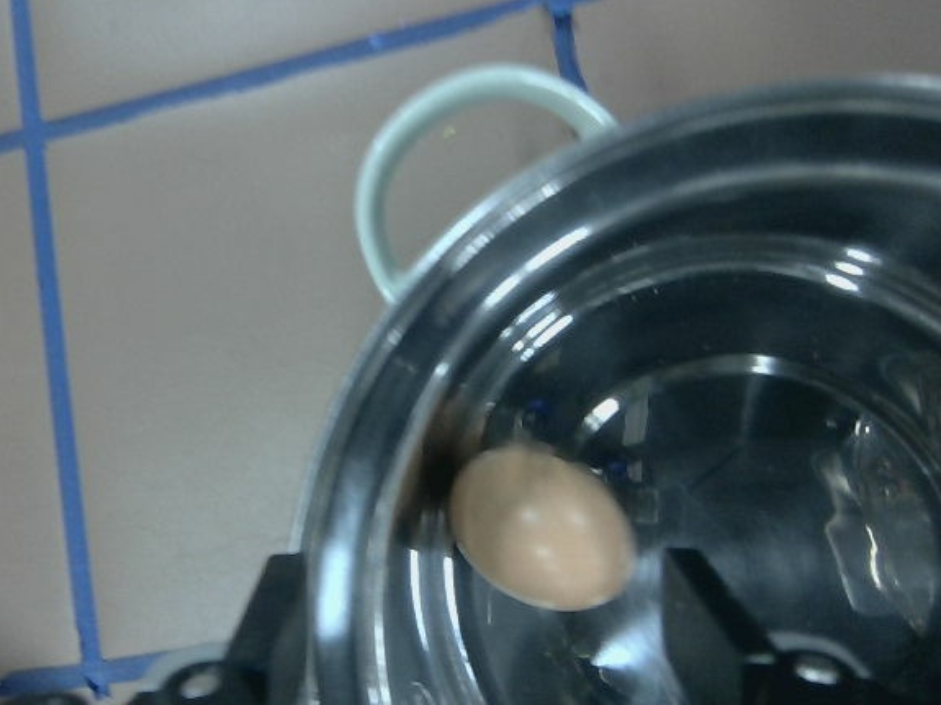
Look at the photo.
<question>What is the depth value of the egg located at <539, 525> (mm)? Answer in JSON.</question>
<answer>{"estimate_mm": 225}</answer>
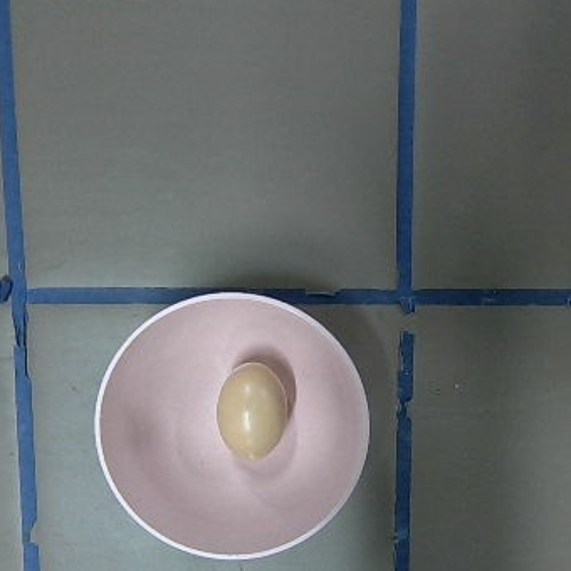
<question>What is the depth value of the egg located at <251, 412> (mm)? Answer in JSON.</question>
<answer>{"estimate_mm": 457}</answer>
